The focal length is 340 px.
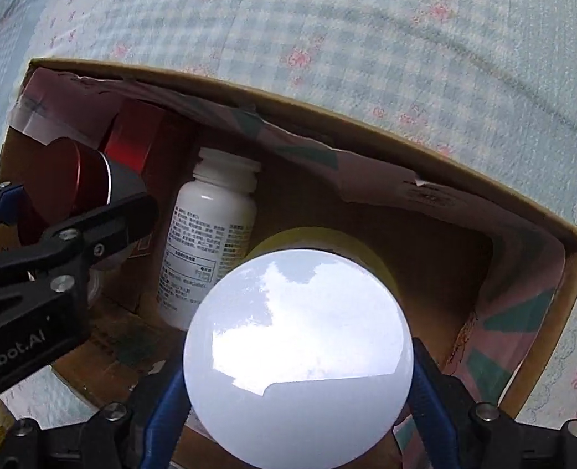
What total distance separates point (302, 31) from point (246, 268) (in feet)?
0.593

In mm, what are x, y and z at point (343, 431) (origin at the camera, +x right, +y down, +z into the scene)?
(14, 52, 78)

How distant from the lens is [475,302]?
17.3 cm

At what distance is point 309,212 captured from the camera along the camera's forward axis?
0.205 m

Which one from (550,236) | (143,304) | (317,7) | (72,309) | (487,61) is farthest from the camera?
(143,304)

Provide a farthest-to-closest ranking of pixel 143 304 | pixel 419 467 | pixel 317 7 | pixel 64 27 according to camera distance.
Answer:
pixel 64 27 → pixel 143 304 → pixel 317 7 → pixel 419 467

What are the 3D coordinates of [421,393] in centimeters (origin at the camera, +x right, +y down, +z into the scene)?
(3.8, 4.5, 8.3)

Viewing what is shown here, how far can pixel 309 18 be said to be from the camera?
0.201 m

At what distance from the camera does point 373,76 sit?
0.193 m

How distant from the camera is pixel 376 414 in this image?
79 mm

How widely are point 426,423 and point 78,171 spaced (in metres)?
0.145

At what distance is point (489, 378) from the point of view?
0.116 metres

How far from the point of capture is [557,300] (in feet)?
0.293

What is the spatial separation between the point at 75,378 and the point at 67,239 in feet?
0.382

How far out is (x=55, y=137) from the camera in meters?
0.199

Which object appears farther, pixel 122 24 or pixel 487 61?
pixel 122 24

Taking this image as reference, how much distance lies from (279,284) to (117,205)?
6.9 centimetres

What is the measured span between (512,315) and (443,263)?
0.210 ft

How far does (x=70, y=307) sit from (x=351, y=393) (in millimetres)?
77

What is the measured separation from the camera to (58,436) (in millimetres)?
61

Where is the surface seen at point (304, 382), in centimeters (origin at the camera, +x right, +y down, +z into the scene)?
(0.4, 4.0, 8.5)

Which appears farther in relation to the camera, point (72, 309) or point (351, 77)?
point (351, 77)

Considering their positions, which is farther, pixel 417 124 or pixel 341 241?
pixel 417 124
